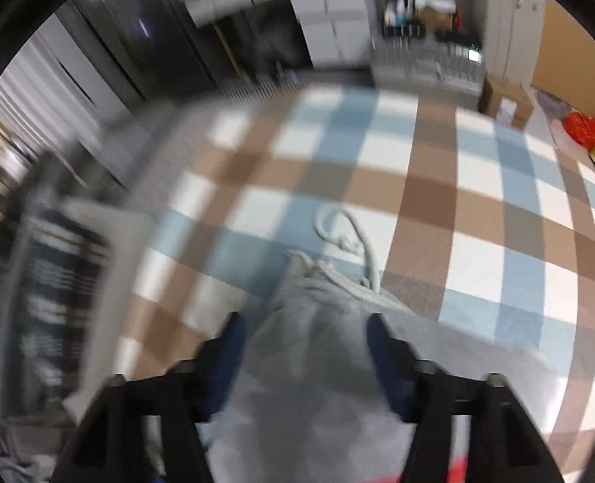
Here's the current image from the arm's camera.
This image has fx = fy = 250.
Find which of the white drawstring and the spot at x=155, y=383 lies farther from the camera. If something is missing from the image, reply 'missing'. white drawstring
